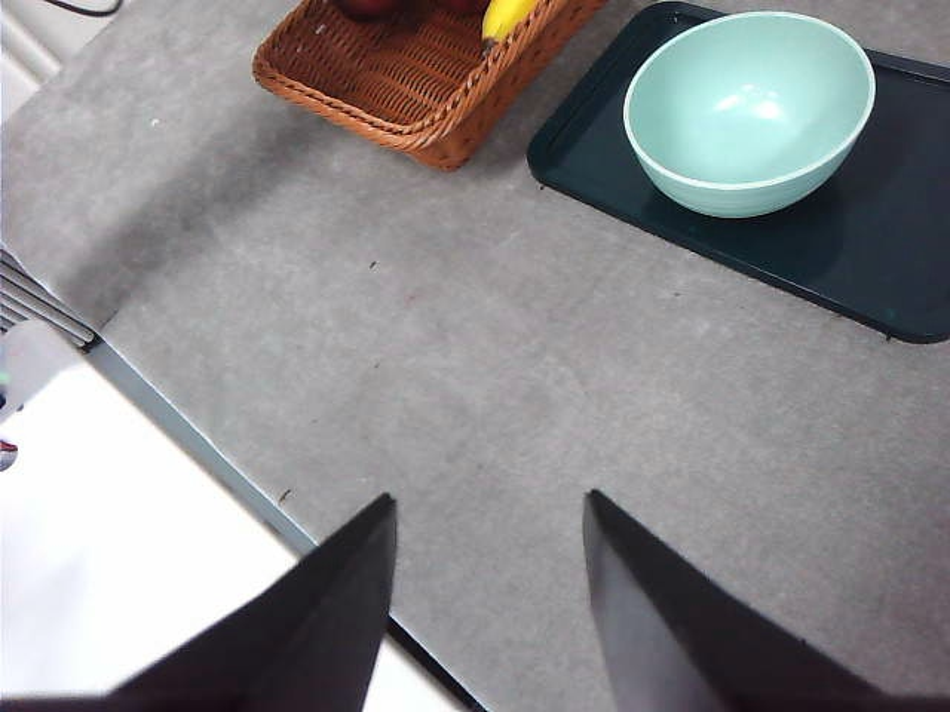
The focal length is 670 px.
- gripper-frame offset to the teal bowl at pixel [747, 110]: 15.3 cm to the right, 6.3 cm up, 31.7 cm forward
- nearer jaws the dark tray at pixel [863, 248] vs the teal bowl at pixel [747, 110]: the dark tray
